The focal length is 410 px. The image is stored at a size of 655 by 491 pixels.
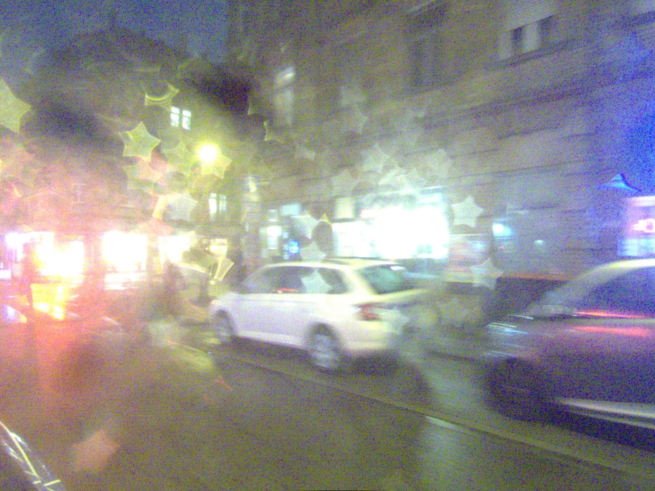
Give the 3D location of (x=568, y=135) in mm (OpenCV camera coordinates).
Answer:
(4534, -2015, 7518)

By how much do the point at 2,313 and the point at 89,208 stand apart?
22.7 m

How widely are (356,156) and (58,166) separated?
94.4ft

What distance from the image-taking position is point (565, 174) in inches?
296

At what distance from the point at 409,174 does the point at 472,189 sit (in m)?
1.75

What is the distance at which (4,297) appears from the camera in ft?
47.9

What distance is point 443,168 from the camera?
30.8ft

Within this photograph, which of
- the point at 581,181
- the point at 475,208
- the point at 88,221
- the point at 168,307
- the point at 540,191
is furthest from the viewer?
the point at 88,221

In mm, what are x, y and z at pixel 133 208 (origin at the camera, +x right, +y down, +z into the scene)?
(-15302, -2797, 32883)

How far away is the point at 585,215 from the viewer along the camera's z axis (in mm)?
7286

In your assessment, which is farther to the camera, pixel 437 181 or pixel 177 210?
pixel 177 210

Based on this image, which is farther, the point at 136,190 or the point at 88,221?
the point at 136,190

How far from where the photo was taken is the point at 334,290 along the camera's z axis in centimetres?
545

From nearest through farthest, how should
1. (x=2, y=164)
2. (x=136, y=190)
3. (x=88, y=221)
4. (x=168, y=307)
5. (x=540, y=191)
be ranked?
1. (x=540, y=191)
2. (x=168, y=307)
3. (x=88, y=221)
4. (x=136, y=190)
5. (x=2, y=164)

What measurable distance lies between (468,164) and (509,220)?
1.51m

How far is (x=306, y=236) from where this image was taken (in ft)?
40.3

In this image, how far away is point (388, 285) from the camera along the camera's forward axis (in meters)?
5.21

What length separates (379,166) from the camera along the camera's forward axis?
10514 mm

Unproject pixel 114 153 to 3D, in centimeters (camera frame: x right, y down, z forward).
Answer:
(-1638, -691, 3210)

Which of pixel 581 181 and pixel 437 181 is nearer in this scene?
pixel 581 181

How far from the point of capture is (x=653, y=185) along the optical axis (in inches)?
266

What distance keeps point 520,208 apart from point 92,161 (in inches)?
1245

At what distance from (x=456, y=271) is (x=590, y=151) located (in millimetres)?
3298
